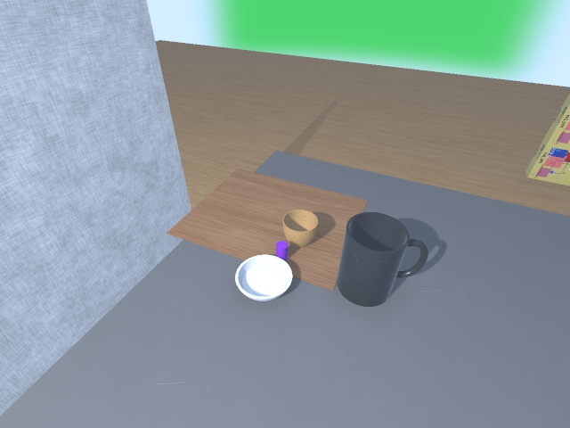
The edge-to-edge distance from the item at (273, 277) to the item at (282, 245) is 0.005 metres.
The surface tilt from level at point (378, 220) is 90 degrees.
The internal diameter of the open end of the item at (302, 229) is 0.054 metres.
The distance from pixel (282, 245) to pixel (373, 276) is 0.145 metres.
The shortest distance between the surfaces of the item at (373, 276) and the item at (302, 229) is 0.063 metres.
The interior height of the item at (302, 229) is 0.039 metres.
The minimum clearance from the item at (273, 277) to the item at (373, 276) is 0.065 metres.
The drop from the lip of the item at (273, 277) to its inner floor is 0.012 metres.
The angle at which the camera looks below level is 38 degrees.
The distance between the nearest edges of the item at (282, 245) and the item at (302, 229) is 0.017 metres.
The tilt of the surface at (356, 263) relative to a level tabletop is 90 degrees.
